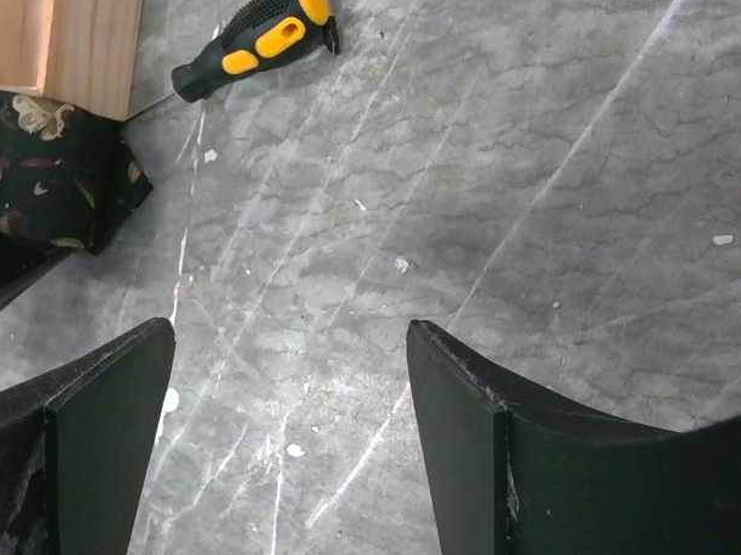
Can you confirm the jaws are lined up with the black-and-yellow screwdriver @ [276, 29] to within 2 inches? Yes
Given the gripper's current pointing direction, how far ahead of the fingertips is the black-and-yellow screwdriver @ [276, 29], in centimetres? Something like 12.0 centimetres.
